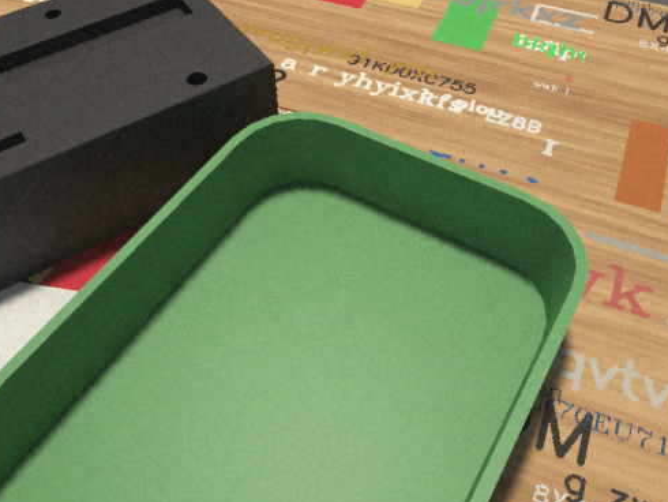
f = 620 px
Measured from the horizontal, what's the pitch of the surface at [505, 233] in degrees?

Roughly 90°.

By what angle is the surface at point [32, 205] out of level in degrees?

Roughly 90°.

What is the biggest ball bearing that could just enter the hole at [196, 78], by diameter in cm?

Roughly 1.1 cm.

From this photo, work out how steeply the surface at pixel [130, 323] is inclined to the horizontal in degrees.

Roughly 89°.

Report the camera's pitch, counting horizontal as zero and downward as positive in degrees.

Roughly 52°.

